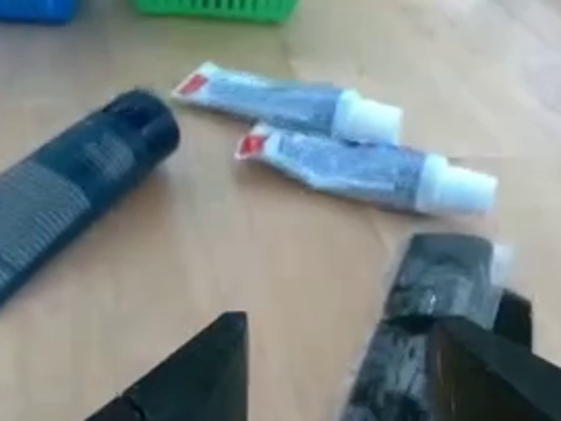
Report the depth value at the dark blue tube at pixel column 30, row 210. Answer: Around 0.211 meters
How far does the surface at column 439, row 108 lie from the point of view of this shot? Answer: Around 0.338 meters
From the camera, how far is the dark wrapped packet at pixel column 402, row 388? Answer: Around 0.187 meters
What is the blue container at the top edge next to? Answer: A green container
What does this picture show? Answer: A gripper's dark fingers reach over a light wooden surface holding two small white-capped tubes, a dark tube, a dark item in clear wrapping, and parts of a blue and a green container.
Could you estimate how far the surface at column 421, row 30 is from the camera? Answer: Around 0.425 meters
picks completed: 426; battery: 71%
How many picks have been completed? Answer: 426 picks
